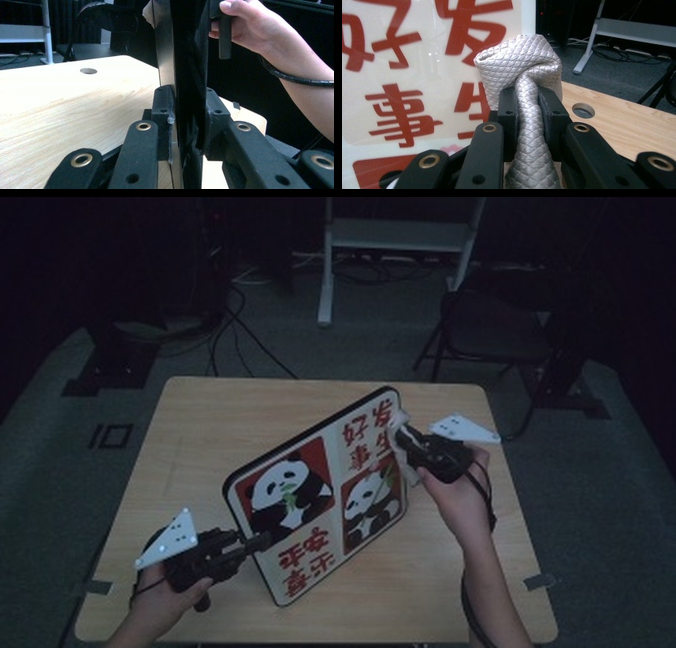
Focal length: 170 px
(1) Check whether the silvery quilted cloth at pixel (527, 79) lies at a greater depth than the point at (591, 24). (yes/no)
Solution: No.
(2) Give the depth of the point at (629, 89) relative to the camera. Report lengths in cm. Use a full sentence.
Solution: The estimated depth of the point at (629, 89) from the camera is 133.2 centimeters.
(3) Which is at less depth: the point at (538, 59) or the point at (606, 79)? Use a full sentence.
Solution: Of the two, the point at (538, 59) and the point at (606, 79), the one nearest the camera is the point at (538, 59).
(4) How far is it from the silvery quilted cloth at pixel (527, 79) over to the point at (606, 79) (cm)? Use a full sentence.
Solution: A string stretched from the silvery quilted cloth at pixel (527, 79) to the point at (606, 79) would measure 156.7 centimeters.
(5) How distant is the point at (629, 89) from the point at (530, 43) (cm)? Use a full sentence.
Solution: The Euclidean distance from the point at (530, 43) to the point at (629, 89) measures 154.7 centimeters.
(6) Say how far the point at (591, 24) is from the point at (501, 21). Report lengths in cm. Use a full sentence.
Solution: Between the point at (591, 24) and the point at (501, 21), the distance is 191.1 centimeters.
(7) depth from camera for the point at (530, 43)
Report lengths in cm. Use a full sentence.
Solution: Measured from the camera, the point at (530, 43) is 9.7 centimeters away.
